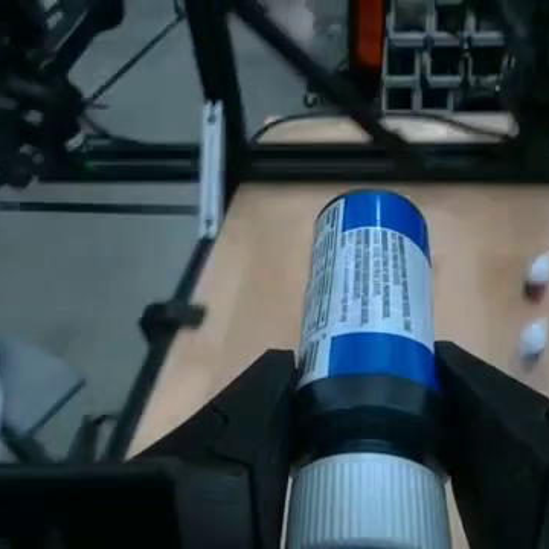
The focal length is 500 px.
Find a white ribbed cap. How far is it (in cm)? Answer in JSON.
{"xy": [368, 504], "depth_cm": 7.4}
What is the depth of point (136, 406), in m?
0.41
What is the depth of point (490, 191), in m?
0.59
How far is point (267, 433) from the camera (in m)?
0.07
